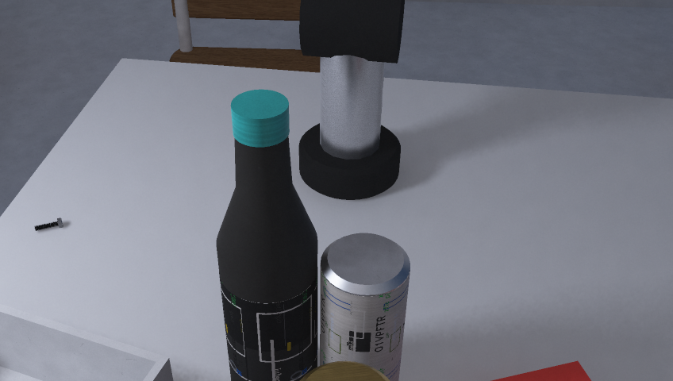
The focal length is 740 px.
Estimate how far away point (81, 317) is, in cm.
57.6
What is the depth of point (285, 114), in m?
0.380
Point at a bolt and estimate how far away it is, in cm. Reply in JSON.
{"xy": [50, 225], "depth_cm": 65.5}
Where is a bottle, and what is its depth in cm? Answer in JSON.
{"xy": [267, 251], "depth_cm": 41.2}
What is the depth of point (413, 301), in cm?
59.5
